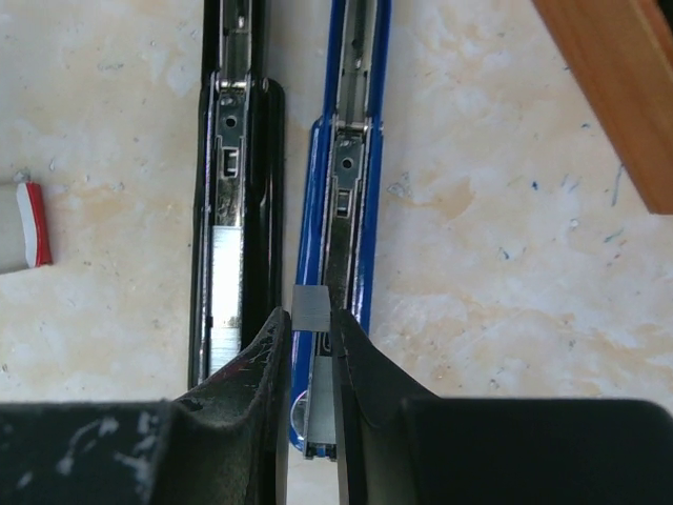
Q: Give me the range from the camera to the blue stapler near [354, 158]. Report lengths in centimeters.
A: 17.9
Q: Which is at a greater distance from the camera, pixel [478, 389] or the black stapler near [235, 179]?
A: pixel [478, 389]
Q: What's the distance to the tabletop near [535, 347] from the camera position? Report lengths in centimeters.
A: 21.4
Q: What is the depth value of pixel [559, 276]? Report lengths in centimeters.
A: 21.2
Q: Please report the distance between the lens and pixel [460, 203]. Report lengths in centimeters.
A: 20.9
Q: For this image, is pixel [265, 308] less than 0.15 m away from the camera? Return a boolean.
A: false
